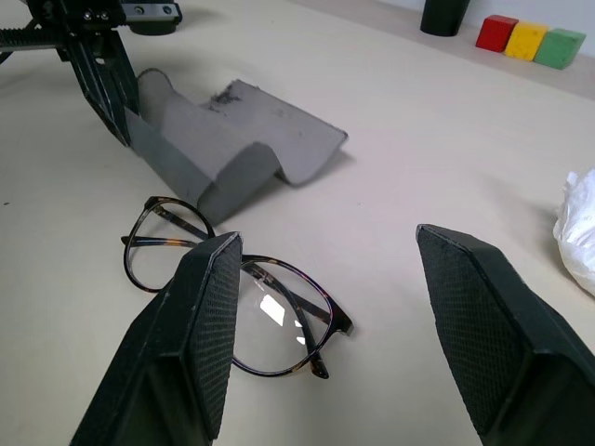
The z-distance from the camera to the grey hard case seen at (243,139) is 223 millimetres.
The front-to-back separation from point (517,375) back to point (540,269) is 144 millimetres.
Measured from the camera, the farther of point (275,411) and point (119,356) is point (275,411).
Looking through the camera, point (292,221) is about 221 millimetres away.
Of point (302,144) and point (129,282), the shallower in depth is point (129,282).
